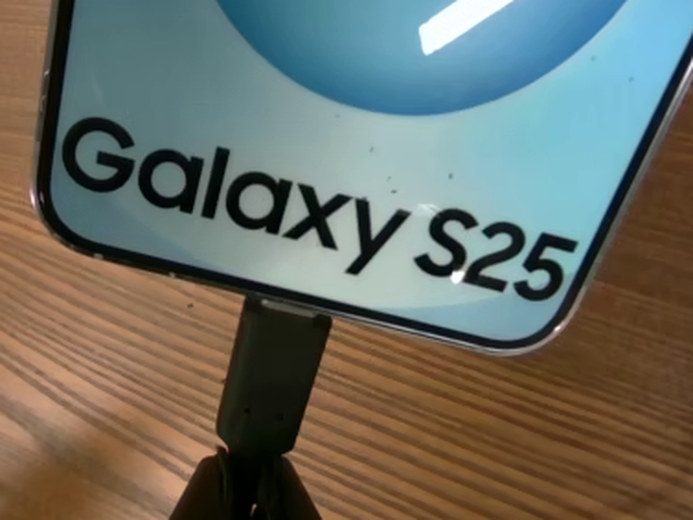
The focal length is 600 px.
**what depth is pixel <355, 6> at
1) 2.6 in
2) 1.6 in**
1

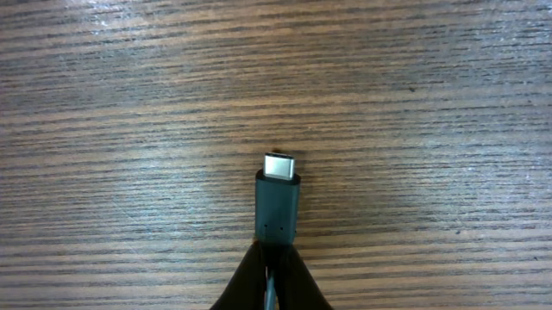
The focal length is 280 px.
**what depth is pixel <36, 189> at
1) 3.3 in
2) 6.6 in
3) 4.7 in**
1

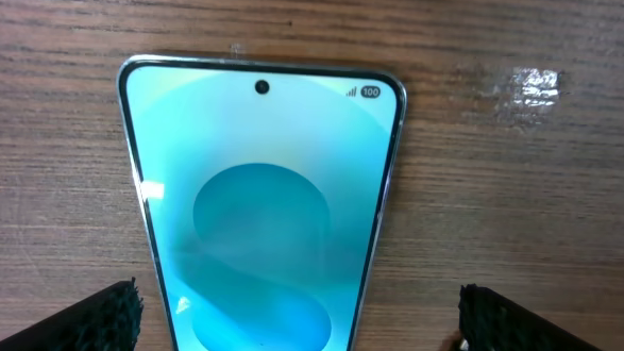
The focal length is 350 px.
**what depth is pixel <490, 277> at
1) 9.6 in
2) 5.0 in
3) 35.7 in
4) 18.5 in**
2

